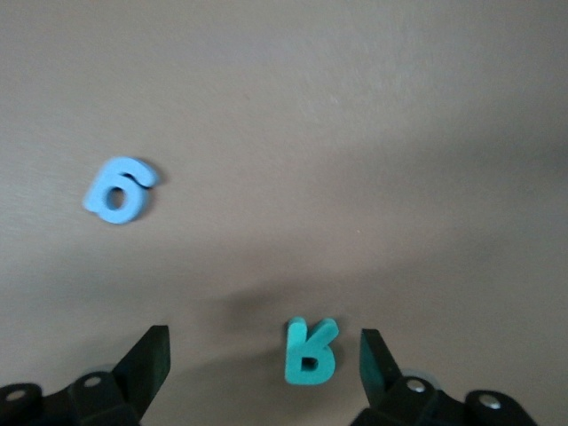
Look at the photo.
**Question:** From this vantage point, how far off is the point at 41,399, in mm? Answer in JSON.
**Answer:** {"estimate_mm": 102}

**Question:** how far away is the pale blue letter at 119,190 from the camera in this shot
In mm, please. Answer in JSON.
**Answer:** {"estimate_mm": 167}

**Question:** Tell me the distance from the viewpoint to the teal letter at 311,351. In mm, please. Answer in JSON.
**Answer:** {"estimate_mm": 174}

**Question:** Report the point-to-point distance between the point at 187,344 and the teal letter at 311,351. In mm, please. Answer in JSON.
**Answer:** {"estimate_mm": 64}

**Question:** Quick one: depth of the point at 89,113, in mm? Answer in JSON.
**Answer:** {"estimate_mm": 162}

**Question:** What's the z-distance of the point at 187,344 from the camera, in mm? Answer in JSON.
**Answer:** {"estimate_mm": 179}

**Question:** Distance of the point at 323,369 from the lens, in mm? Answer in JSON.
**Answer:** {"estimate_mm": 175}

